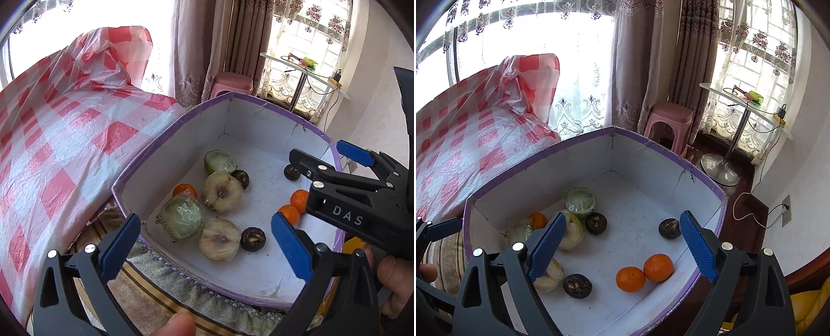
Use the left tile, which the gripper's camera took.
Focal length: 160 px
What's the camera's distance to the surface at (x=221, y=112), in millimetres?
About 316 millimetres

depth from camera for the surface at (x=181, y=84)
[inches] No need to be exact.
About 39 inches

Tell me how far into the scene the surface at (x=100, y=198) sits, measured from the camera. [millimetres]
About 140 millimetres

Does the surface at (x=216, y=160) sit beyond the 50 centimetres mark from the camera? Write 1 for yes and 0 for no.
0

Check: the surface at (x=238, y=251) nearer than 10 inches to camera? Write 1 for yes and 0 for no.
1

